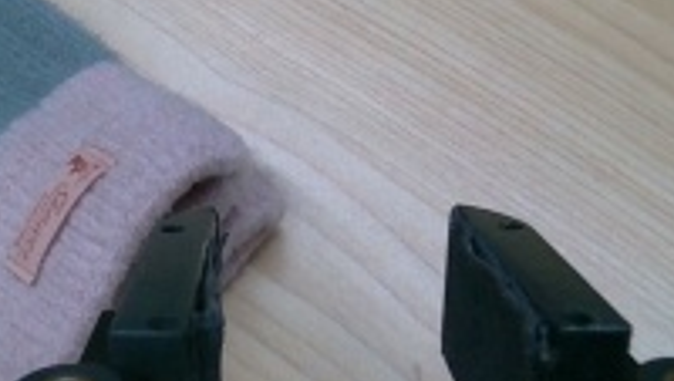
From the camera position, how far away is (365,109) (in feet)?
0.699

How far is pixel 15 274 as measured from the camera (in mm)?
144

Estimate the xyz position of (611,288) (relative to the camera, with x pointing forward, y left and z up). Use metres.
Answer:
(0.192, -0.069, -0.025)

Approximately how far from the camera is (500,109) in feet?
0.708

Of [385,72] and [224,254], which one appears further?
[385,72]

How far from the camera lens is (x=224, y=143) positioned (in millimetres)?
161

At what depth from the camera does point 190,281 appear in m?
0.083

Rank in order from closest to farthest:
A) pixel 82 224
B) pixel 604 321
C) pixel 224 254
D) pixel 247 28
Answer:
pixel 604 321 < pixel 82 224 < pixel 224 254 < pixel 247 28

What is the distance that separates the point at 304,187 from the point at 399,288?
0.038 metres

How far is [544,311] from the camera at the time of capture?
0.077 meters

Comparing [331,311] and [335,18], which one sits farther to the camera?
[335,18]

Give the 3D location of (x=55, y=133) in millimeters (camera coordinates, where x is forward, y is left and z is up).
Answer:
(160, 64, 13)

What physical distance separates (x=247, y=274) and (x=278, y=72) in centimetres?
6.4

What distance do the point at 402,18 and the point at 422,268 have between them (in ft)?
0.269

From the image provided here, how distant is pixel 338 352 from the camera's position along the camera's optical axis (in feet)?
0.588

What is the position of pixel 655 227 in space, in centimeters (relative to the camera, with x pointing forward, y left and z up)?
(20.1, -8.4, -1.0)

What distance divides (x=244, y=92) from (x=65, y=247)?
8.5 centimetres

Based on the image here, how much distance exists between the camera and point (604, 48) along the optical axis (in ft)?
0.749

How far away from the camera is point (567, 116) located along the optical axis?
0.216 m

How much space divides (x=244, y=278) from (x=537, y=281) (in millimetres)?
113

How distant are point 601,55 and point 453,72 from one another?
0.045m

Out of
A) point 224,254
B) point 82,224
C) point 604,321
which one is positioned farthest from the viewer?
point 224,254
